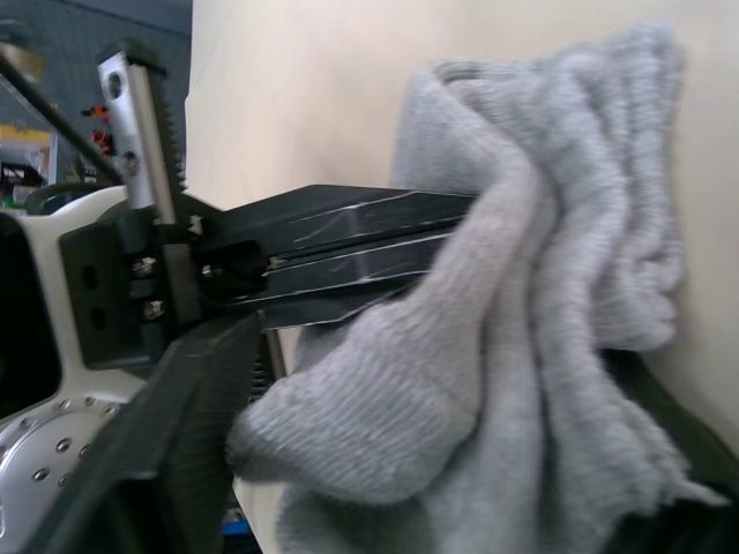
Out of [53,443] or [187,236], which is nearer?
[187,236]

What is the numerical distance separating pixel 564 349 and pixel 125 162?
11.0cm

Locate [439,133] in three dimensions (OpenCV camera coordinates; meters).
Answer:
(0.014, -0.028, 0.090)

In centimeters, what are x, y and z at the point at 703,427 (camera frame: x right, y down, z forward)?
(4.5, 2.1, 6.0)

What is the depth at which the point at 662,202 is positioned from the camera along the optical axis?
72 millimetres

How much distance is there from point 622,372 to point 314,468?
46 millimetres

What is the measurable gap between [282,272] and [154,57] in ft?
0.212

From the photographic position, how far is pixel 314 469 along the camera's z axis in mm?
64

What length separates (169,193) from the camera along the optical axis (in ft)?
0.376

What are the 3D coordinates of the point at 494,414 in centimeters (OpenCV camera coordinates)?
(1.8, 2.0, 6.4)

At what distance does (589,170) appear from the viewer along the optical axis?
7.3 cm

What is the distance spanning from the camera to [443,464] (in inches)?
2.61

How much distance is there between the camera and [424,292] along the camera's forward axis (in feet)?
0.215

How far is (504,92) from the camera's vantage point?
0.085 metres

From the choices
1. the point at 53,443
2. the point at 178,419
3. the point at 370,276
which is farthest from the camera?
the point at 53,443

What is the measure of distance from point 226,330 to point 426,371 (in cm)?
4.2

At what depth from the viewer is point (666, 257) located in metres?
0.072

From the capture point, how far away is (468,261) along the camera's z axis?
0.216 ft

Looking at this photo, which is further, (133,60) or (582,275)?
(133,60)

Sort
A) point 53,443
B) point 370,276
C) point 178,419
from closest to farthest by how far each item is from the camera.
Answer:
1. point 178,419
2. point 370,276
3. point 53,443

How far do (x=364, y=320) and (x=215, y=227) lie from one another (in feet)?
0.225

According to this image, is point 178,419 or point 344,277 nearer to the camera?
point 178,419
